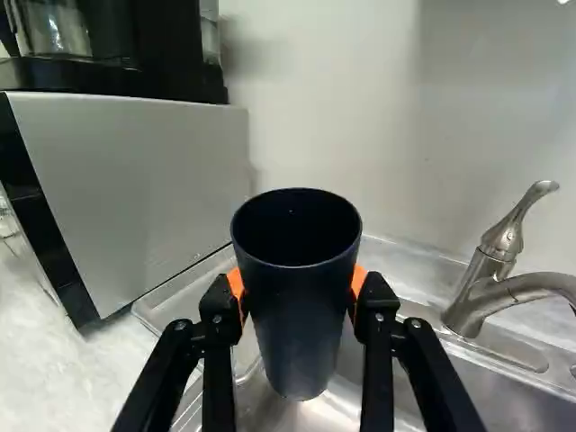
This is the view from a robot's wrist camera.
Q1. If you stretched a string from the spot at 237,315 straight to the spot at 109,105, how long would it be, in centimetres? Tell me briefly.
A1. distance from the spot at 237,315 to the spot at 109,105 is roughly 29.7 centimetres

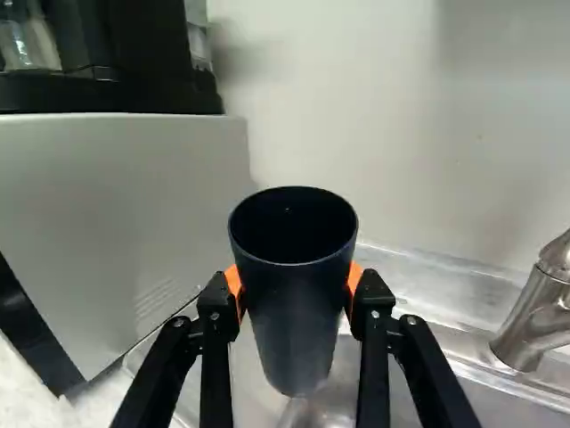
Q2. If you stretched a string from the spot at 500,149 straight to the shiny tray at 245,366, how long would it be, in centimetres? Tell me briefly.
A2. distance from the spot at 500,149 to the shiny tray at 245,366 is roughly 48.8 centimetres

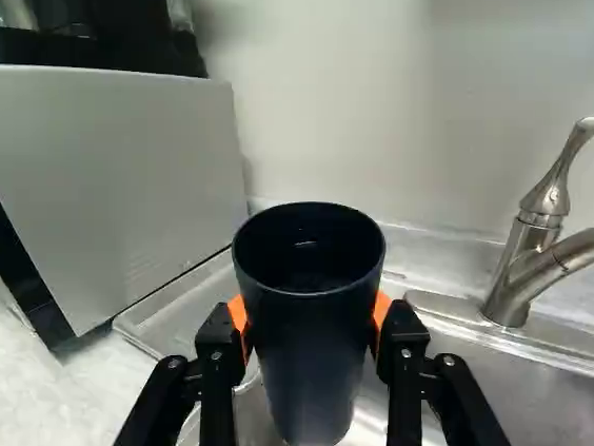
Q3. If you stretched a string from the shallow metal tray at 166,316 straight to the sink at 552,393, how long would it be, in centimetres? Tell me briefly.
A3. distance from the shallow metal tray at 166,316 to the sink at 552,393 is roughly 54.9 centimetres

